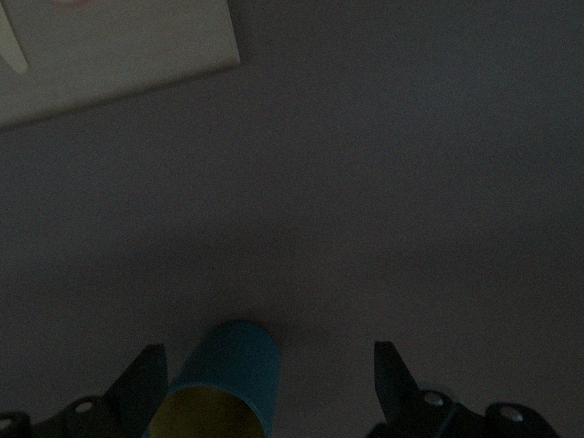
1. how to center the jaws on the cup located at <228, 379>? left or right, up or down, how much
3 centimetres to the left; 5 centimetres down
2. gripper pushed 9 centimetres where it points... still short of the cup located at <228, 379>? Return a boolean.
false
